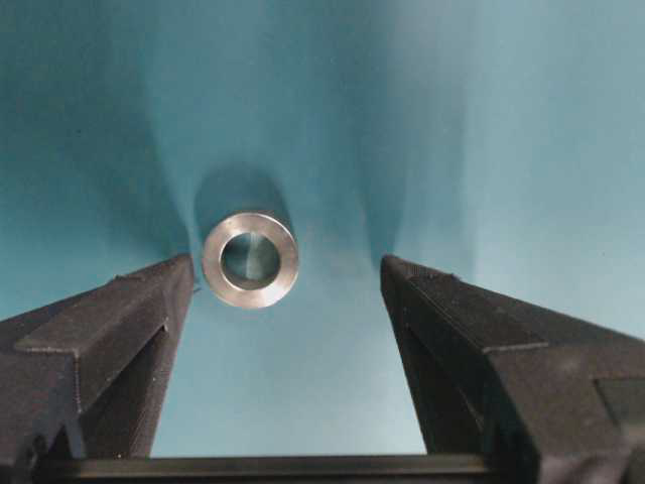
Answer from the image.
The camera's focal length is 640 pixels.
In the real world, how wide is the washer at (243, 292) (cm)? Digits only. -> 2.4
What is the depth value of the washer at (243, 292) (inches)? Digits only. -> 5.8
